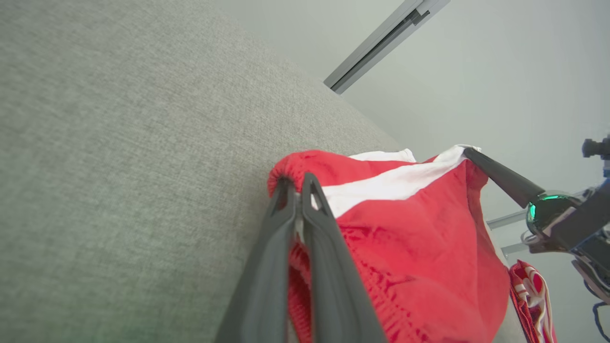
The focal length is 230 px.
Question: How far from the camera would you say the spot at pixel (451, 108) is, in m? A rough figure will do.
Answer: Approximately 0.64 metres.

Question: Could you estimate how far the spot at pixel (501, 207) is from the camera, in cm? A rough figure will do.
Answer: 93 centimetres from the camera.

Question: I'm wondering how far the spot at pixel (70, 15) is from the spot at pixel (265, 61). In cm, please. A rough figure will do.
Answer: The distance is about 14 centimetres.

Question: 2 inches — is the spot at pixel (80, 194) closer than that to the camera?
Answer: No

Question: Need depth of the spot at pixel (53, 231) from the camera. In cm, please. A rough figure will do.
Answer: It's 7 centimetres away.

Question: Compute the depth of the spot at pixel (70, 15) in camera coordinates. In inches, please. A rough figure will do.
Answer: Its depth is about 4 inches.

